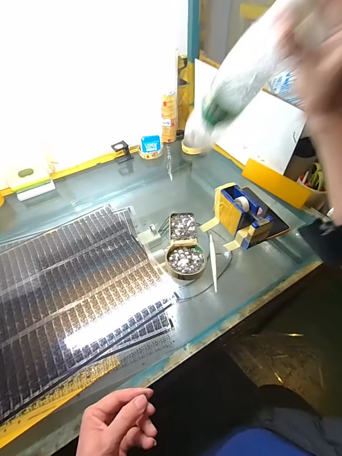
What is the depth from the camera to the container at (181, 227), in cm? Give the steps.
Edge pixels: (183, 212), (183, 245)
Real size parallel to the image plane ≈ 7.5 cm
Apparent size = 245 - 212 = 33 px
Focal length ≈ 210 px
Distance from the camera = focal length · real size / apparent size = 210 · 7.5 / 33 = 47.7 cm
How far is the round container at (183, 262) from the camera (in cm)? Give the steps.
Edge pixels: (165, 262), (206, 262)
Real size parallel to the image plane ≈ 8.3 cm
Apparent size = 206 - 165 = 41 px
Distance from the camera = focal length · real size / apparent size = 210 · 8.3 / 41 = 42.5 cm
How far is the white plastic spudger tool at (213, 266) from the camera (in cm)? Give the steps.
Edge pixels: (211, 233), (215, 292)
Real size parallel to the image plane ≈ 12.1 cm
Apparent size = √((215 - 211)² + (292 - 233)²) = 59 px
Distance from the camera = focal length · real size / apparent size = 210 · 12.1 / 59 = 43.1 cm
